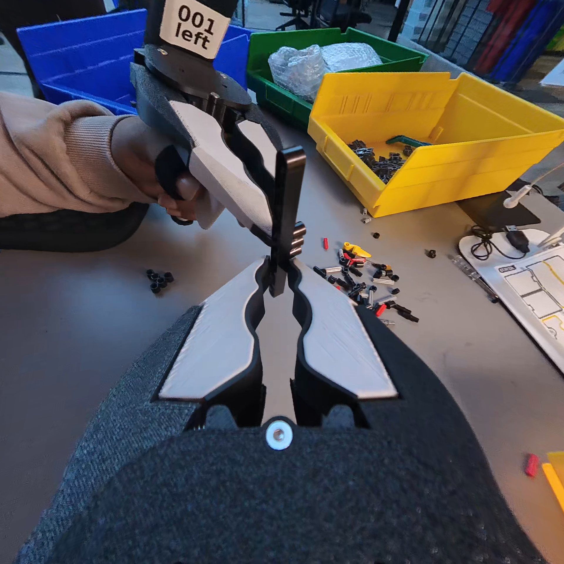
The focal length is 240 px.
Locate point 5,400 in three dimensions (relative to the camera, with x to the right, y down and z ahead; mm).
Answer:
(-199, 85, 170)

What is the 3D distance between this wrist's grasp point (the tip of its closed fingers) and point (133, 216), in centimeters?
21.2

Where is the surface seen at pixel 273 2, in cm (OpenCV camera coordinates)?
(-15.7, -487.9, 413.5)

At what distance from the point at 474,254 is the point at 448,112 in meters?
0.333

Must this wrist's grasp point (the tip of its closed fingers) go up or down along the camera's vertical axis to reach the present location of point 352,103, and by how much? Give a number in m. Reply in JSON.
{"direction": "up", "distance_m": 0.271}

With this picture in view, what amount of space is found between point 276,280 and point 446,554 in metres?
0.118

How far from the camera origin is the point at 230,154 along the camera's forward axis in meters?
0.135

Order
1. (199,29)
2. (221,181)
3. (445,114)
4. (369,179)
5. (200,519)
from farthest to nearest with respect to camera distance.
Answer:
(445,114)
(369,179)
(199,29)
(221,181)
(200,519)

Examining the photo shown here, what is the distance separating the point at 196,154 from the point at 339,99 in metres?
0.352

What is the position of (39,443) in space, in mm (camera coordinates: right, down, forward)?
(-163, 108, 159)

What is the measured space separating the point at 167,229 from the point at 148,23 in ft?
0.557

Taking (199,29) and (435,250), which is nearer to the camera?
(199,29)

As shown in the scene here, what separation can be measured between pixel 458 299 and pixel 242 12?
112.33 inches

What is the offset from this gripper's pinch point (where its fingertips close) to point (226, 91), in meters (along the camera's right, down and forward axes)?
(-0.039, -0.121, 0.016)

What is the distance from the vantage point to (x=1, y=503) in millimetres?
141

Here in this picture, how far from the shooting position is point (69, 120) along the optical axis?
198mm

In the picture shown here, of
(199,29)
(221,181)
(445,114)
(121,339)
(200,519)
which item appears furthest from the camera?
(445,114)

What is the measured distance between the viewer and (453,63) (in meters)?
3.792

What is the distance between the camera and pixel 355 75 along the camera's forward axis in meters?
0.351

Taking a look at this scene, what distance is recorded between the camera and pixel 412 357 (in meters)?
0.074

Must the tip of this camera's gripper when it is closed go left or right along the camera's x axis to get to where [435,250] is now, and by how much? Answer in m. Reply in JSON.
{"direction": "right", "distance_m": 0.197}

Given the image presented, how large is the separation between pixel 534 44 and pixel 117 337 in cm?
541.4

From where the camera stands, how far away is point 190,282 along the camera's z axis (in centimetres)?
24.1

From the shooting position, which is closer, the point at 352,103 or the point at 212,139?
the point at 212,139

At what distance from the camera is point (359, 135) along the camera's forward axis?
42.7 centimetres

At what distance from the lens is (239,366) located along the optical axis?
2.79 inches

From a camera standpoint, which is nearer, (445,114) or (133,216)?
(133,216)
